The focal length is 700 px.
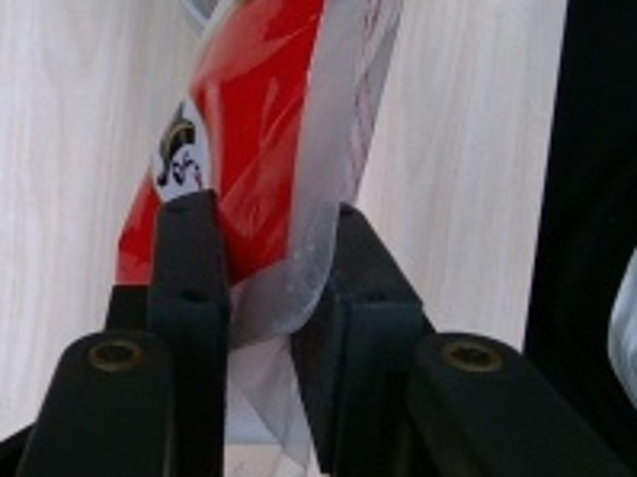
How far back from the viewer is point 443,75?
368 mm

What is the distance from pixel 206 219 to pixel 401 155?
10.66 inches

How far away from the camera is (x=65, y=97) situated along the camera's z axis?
359 millimetres

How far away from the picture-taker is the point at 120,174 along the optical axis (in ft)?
1.186

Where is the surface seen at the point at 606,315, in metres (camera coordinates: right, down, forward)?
(0.169, 0.046, 0.447)

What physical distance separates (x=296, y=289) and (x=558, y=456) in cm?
4.0

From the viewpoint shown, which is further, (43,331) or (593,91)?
(593,91)

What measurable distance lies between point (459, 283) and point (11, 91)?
0.848 feet

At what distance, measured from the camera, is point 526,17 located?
1.213 ft

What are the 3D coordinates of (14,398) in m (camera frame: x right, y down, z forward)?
(-0.168, 0.088, 0.361)

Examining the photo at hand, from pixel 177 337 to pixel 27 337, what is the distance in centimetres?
31.5

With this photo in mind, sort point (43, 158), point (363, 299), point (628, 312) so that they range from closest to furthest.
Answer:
1. point (363, 299)
2. point (43, 158)
3. point (628, 312)

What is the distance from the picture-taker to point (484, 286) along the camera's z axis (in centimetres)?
37.2

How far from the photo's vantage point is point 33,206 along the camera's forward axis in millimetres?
360

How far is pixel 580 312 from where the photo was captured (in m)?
0.451

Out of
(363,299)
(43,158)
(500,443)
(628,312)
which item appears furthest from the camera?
(628,312)

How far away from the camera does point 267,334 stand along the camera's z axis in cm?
9.7

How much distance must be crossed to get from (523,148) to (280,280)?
0.299m

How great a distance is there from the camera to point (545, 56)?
37.0 cm

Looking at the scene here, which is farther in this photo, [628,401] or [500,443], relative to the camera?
[628,401]

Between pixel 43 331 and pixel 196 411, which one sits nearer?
pixel 196 411

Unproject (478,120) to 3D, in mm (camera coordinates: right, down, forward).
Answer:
(78, -60, 370)

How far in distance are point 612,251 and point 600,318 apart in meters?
0.041
